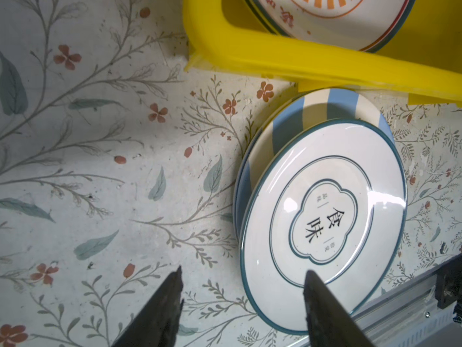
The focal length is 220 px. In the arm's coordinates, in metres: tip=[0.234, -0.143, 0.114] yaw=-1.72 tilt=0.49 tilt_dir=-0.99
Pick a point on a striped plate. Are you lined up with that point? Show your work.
Striped plate: pixel (317, 107)
Where the gripper would land: (194, 204)
Gap right in the picture ≈ 0.116 m
Gap up in the picture ≈ 0.077 m
Picture right, in the arm's axes = (cos(yaw), sin(yaw)) = (cos(-1.72), sin(-1.72)) = (-0.149, -0.989)
Picture up, in the arm's axes = (-sin(yaw), cos(yaw)) = (0.989, -0.149)
Move = gap right × picture right + gap up × picture up = 0.116 × (-0.149, -0.989) + 0.077 × (0.989, -0.149) = (0.059, -0.126) m
Goal = tip + move = (0.234, -0.143) + (0.059, -0.126) = (0.293, -0.269) m
Length of the move = √(0.059² + (-0.126)²) = 0.139 m
Lined up (within 0.02 m)? 0.139 ≥ 0.02, so no
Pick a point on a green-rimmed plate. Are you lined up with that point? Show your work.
Green-rimmed plate: pixel (324, 212)
Where the gripper would land: (194, 204)
Gap right in the picture ≈ 0.128 m
Gap up in the picture ≈ -0.020 m
Picture right, in the arm's axes = (cos(yaw), sin(yaw)) = (cos(-1.72), sin(-1.72)) = (-0.149, -0.989)
Picture up, in the arm's axes = (-sin(yaw), cos(yaw)) = (0.989, -0.149)
Move = gap right × picture right + gap up × picture up = 0.128 × (-0.149, -0.989) + (-0.020) × (0.989, -0.149) = (-0.039, -0.124) m
Goal = tip + move = (0.234, -0.143) + (-0.039, -0.124) = (0.195, -0.267) m
Length of the move = √((-0.039)² + (-0.124)²) = 0.130 m
Lined up (within 0.02 m)? 0.130 ≥ 0.02, so no
